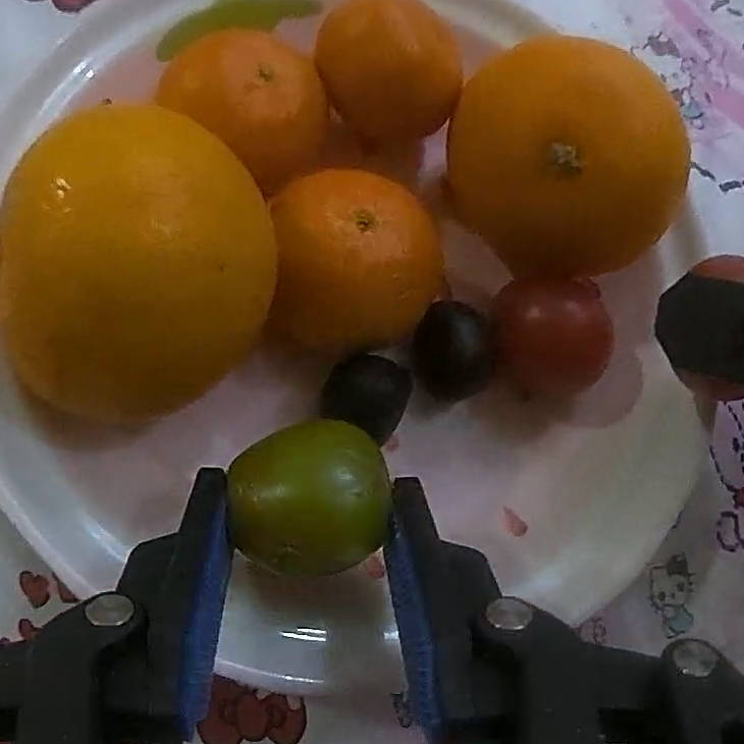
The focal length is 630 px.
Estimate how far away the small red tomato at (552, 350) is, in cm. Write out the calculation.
Real size ≈ 2.9 cm
Edges: (550, 279), (554, 401)
Apparent size = sqrt((554 - 550)^2 + (401 - 279)^2) = 122 px
Depth = focal length * real size / apparent size = 630 * 2.9 / 122 = 15.0 cm
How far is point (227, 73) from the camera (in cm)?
13.8
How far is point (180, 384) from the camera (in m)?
0.114
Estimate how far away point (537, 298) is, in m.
0.142
